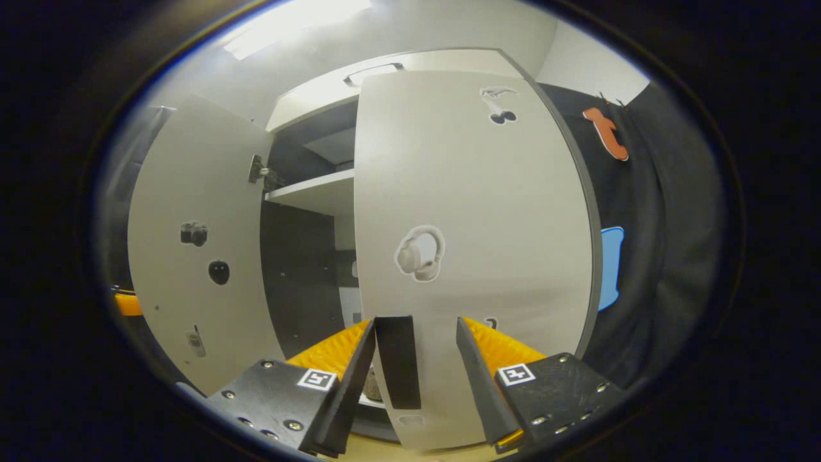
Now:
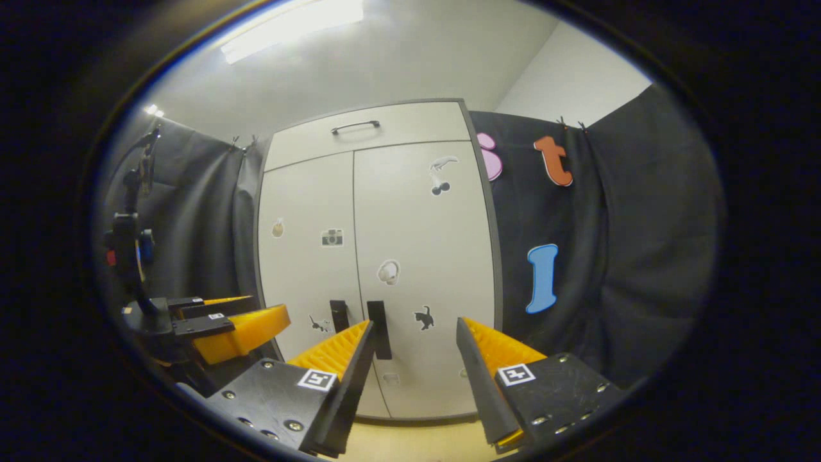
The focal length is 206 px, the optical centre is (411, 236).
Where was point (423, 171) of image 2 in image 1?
[471, 99]
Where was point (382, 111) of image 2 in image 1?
[405, 57]
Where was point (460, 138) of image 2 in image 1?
[509, 76]
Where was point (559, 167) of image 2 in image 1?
[613, 140]
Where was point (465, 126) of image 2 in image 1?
[512, 67]
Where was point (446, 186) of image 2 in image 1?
[510, 115]
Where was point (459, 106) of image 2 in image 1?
[499, 53]
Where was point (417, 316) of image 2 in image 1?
hidden
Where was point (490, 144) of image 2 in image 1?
hidden
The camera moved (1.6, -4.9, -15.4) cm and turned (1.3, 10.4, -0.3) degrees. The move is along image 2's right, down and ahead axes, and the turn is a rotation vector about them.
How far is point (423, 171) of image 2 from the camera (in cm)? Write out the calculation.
In image 1: (471, 99)
Lens distortion: too large to triangulate
Depth ≈ 36.6 cm
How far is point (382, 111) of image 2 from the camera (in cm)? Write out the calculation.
In image 1: (405, 57)
Lens distortion: too large to triangulate
Depth ≈ 40.1 cm
